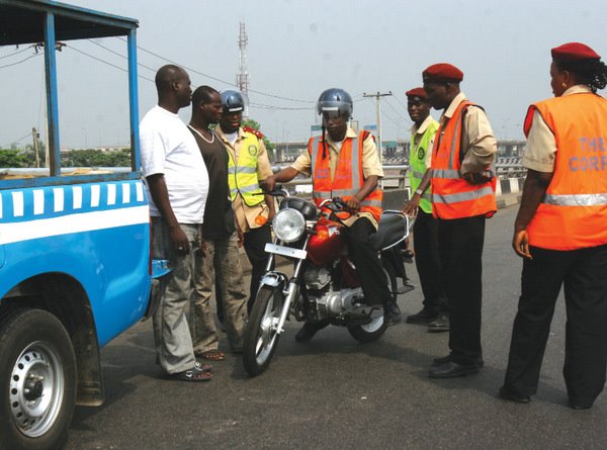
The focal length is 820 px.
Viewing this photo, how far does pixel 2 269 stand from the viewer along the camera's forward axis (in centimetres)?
336

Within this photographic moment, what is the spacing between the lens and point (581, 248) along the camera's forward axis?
445 cm

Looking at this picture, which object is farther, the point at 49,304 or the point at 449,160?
the point at 449,160

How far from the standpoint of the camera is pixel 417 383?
514 cm

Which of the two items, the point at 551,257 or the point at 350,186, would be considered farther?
the point at 350,186

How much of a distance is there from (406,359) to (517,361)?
126 centimetres

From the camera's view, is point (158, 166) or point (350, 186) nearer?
point (158, 166)

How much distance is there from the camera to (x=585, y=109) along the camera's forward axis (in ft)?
14.5

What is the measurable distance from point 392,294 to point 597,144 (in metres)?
2.36

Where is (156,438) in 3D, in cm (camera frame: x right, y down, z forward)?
(-75, 108, 415)

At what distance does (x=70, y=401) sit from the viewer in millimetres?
3963

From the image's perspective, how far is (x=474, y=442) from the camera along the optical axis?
404 cm

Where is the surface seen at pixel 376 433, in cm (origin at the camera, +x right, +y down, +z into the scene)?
(38, 107, 420)

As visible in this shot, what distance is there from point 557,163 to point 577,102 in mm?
349

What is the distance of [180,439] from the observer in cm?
413

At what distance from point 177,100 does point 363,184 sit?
1634 mm

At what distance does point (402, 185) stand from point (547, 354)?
13940 millimetres

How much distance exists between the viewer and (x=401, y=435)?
4.16 meters

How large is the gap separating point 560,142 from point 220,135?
3.05 meters

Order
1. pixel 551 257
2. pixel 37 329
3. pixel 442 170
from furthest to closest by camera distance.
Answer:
pixel 442 170 > pixel 551 257 > pixel 37 329

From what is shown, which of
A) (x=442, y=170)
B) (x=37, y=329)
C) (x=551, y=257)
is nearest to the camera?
(x=37, y=329)

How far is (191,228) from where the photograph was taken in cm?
526

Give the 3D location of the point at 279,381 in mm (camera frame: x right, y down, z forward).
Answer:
(-151, 996, 5195)
